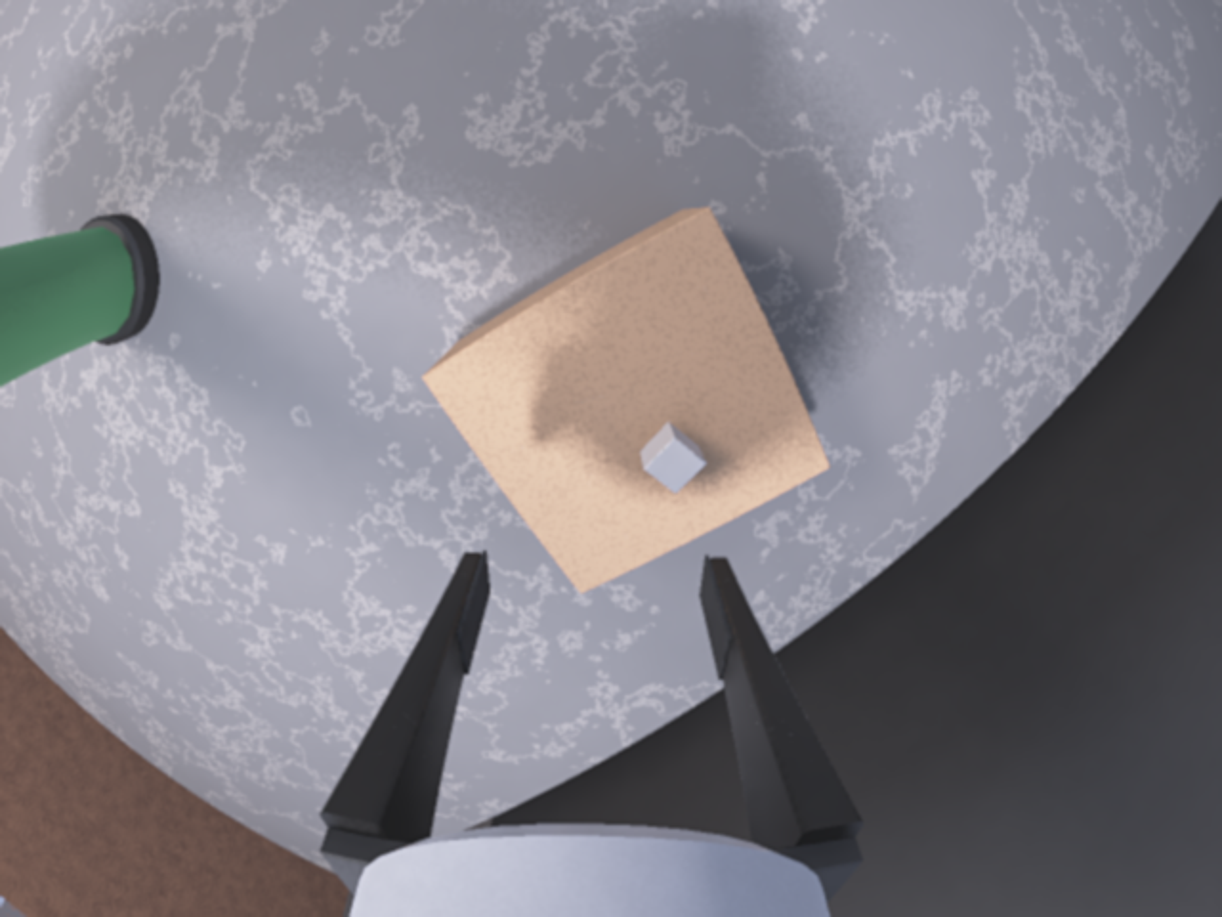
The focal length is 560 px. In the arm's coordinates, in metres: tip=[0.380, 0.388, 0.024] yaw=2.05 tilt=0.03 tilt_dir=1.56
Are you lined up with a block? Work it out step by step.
Block: at (673, 457)
Going straight down, the gripper lands at: (593, 449)
Gap right in the picture ~ 0.033 m
Gap up in the picture ~ 0.005 m
Picture right, in the arm's axes = (cos(yaw), sin(yaw)) = (cos(2.05), sin(2.05)) = (-0.461, 0.887)
Picture up, in the arm's axes = (-sin(yaw), cos(yaw)) = (-0.887, -0.461)
Move = gap right * picture right + gap up * picture up = 0.033 * (-0.461, 0.887) + 0.005 * (-0.887, -0.461) = (-0.020, 0.027) m
Target = tip + move = (0.380, 0.388) + (-0.020, 0.027) = (0.360, 0.415) m
Length of the move = sqrt((-0.020)**2 + 0.027**2) = 0.034 m
Lined up (within 0.02 m)? 0.034 >= 0.02, so no
